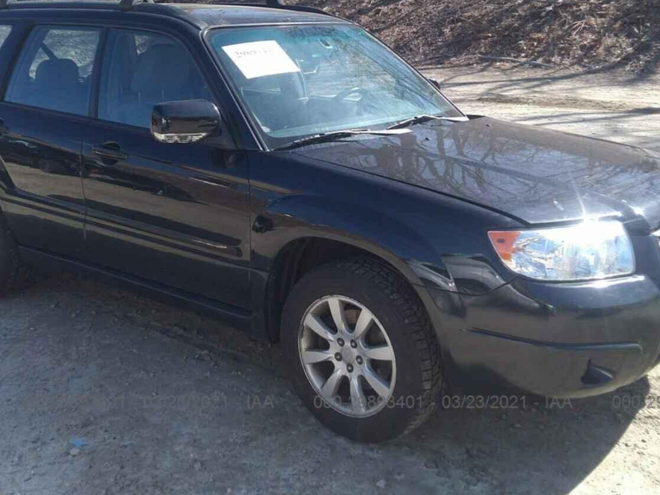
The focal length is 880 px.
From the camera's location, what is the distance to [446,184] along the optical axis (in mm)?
3484

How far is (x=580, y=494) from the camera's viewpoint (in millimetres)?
3403

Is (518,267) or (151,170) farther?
(151,170)

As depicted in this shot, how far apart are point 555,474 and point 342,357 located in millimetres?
945

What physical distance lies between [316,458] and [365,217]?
1.01m

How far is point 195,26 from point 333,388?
1.87 meters

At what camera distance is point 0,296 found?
5355 mm

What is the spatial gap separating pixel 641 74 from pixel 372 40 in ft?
33.8

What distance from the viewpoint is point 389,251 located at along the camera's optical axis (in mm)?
3366

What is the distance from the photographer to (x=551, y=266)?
3253 millimetres

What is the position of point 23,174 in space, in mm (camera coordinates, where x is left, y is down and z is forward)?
(1723, -412, 4868)

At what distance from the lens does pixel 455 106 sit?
4.88m

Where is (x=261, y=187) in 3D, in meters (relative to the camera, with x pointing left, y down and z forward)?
(0.30, -0.26, 3.77)

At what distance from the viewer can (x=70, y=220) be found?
15.4ft

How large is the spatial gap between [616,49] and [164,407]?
521 inches

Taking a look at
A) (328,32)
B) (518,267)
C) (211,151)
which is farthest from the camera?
(328,32)

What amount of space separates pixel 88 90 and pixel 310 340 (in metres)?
1.94

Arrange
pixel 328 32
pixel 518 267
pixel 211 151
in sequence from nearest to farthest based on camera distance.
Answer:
pixel 518 267
pixel 211 151
pixel 328 32

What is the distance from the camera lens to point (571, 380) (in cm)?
327

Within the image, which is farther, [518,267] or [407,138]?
[407,138]

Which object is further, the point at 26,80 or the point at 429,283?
the point at 26,80

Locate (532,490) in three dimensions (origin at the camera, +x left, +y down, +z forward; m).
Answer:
(-0.77, 0.92, 3.43)

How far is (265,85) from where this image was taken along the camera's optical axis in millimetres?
4155
